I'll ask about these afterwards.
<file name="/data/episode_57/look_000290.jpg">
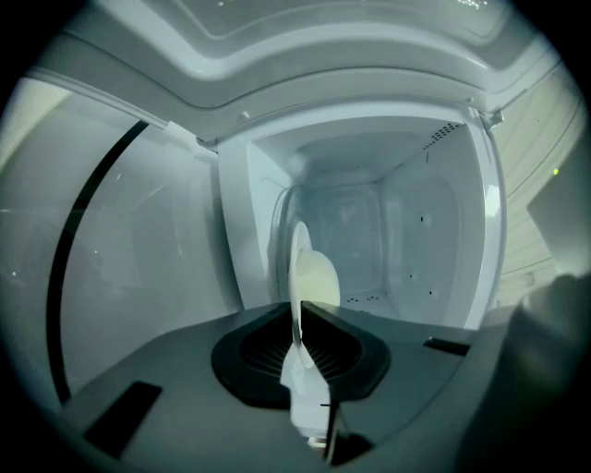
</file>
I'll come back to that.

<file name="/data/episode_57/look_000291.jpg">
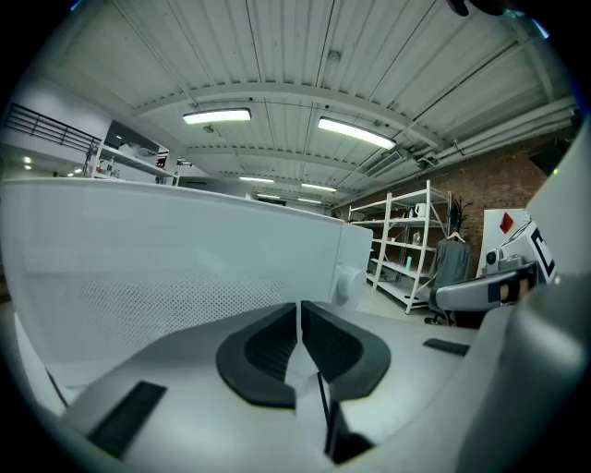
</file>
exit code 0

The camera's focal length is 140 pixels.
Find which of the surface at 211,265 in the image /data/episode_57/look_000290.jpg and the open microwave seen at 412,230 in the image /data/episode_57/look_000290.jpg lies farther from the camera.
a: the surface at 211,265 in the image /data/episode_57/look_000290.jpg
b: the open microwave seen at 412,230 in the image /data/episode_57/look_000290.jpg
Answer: b: the open microwave seen at 412,230 in the image /data/episode_57/look_000290.jpg
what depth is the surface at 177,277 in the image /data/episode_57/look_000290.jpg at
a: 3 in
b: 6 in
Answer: a: 3 in
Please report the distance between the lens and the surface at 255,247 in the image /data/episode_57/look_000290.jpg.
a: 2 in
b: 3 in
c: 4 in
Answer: c: 4 in
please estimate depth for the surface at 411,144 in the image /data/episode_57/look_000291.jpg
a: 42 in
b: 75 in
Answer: b: 75 in
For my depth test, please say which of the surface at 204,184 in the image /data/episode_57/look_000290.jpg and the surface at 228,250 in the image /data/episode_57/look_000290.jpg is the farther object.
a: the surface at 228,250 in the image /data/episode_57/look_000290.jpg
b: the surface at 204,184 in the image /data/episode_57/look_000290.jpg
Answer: a: the surface at 228,250 in the image /data/episode_57/look_000290.jpg
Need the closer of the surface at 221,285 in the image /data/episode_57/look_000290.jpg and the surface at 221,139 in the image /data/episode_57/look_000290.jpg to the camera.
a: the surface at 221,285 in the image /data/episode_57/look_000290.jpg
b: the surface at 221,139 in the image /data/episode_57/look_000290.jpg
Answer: b: the surface at 221,139 in the image /data/episode_57/look_000290.jpg
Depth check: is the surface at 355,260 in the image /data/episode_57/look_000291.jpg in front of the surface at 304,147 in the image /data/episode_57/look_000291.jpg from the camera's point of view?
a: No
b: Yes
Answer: b: Yes
